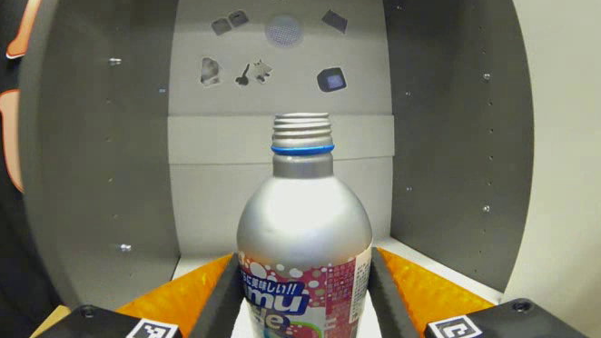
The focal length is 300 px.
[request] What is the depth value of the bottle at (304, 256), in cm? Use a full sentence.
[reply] The camera is separated from the bottle at (304, 256) by 10.6 cm.
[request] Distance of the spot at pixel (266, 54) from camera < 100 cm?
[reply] yes
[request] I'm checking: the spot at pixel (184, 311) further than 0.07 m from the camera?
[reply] yes
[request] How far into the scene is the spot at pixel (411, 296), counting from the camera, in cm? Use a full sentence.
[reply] The distance from the camera to the spot at pixel (411, 296) is 10.1 cm.
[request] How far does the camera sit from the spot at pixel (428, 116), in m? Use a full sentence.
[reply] The spot at pixel (428, 116) has a depth from the camera of 0.379 m.
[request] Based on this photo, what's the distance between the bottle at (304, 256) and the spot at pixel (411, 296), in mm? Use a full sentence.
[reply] The estimated distance from the spot at pixel (411, 296) to the bottle at (304, 256) is 48 mm.
